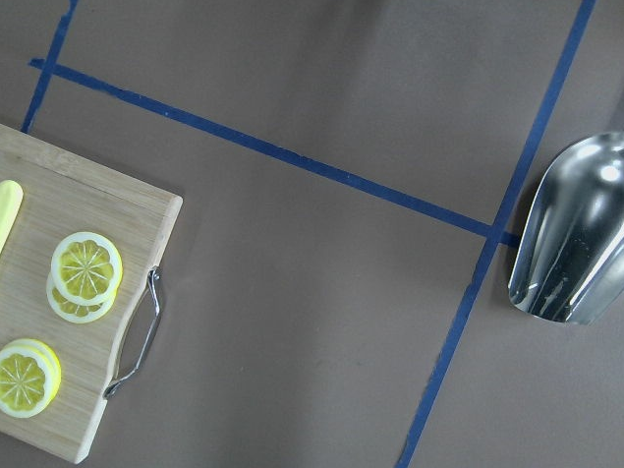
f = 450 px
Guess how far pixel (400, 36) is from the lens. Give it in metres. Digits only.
0.368
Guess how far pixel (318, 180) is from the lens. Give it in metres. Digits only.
0.376
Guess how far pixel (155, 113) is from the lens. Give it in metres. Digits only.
0.386
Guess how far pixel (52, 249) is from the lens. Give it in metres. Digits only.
0.380
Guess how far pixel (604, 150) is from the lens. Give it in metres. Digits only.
0.340
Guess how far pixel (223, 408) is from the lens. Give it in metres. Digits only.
0.386
